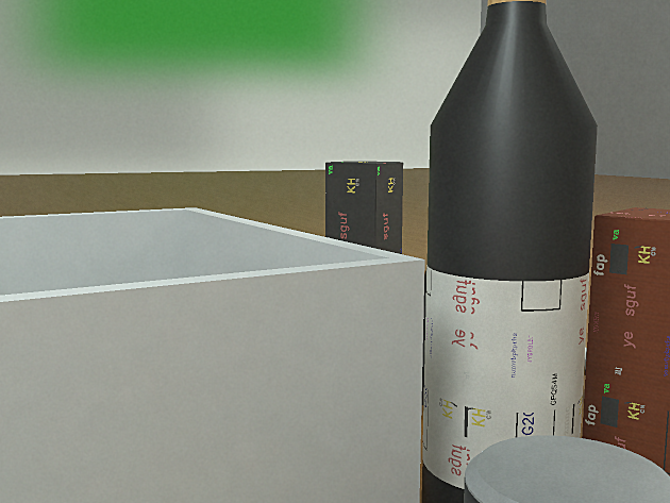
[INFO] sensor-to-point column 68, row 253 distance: 544 mm
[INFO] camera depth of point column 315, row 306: 320 mm
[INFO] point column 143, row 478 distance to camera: 290 mm
